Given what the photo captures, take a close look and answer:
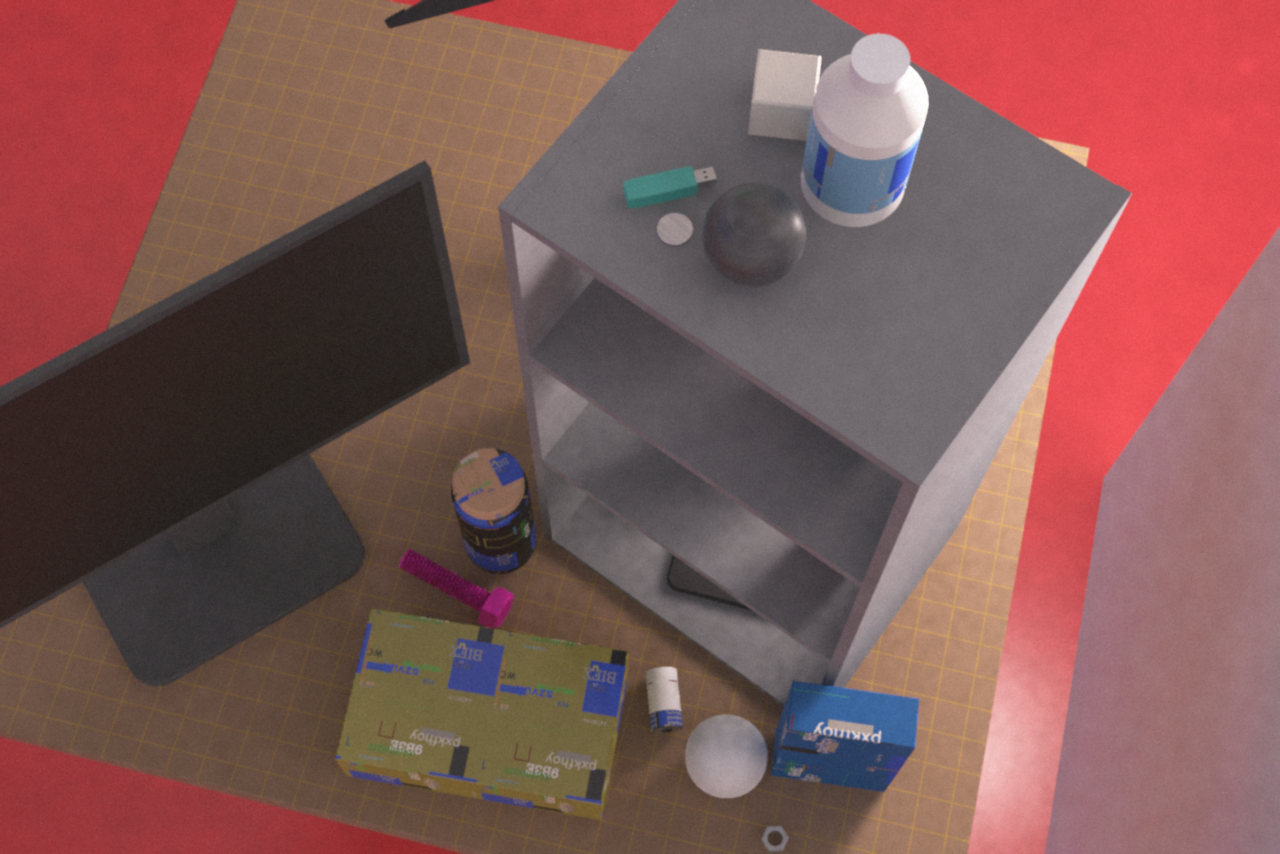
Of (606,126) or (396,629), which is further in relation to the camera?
(396,629)

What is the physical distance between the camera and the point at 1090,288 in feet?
8.267

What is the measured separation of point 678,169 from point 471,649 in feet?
1.851

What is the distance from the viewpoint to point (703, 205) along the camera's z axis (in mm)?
1005

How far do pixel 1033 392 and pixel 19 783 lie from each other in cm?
139.8

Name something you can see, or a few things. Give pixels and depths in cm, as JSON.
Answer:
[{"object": "nut", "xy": [780, 833], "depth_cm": 143.9}, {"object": "bottle", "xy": [863, 133], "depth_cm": 91.8}]

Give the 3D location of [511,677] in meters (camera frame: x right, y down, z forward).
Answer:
(-0.103, 0.201, 1.425)

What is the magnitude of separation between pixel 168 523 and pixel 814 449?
1.862ft

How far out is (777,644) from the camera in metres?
1.497

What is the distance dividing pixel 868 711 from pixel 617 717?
22.1 centimetres

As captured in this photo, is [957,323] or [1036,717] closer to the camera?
[957,323]

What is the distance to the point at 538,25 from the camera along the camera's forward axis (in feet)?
8.805

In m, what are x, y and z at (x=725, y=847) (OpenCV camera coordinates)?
(0.069, 0.342, 1.442)

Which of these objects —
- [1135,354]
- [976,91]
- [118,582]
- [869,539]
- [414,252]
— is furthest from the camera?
[976,91]

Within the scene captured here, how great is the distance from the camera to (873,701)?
131.3 cm

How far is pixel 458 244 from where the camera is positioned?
1651 millimetres

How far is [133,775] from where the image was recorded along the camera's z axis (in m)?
2.252

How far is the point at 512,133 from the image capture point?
66.78 inches
